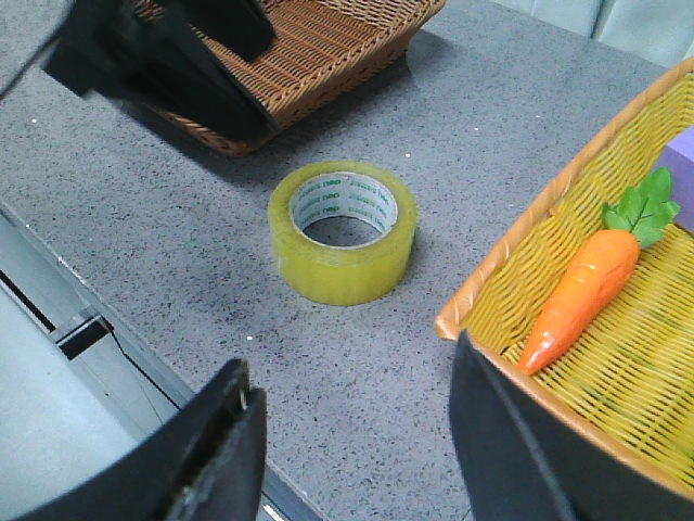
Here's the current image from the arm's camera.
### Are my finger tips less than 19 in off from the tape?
Yep

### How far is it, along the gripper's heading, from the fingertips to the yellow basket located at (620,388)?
About 7.9 in.

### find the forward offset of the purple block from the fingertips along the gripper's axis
Approximately 12.4 in.

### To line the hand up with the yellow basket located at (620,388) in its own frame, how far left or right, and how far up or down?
In the gripper's frame, pointing the fingers straight at the yellow basket located at (620,388) calls for a shift of 6.9 in right and 5.4 in down.

